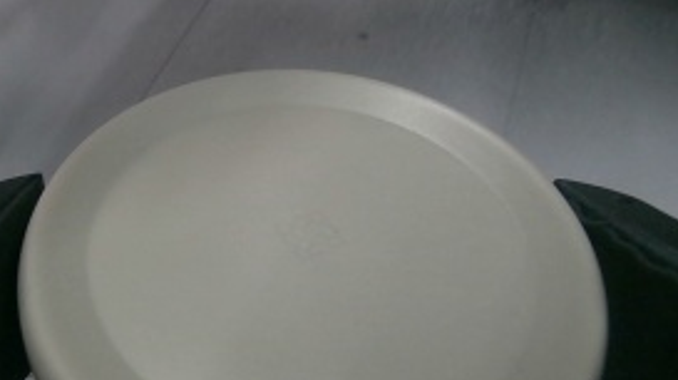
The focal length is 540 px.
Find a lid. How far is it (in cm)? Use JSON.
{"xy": [306, 291], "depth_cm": 7.3}
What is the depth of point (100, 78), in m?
0.147
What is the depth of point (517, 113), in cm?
14.6
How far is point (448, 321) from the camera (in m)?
0.071
